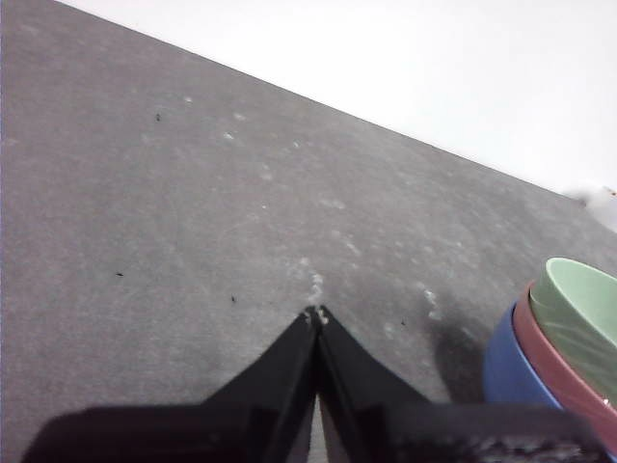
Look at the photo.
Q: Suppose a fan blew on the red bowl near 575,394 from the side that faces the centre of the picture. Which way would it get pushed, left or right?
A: right
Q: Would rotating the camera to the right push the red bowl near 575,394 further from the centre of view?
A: no
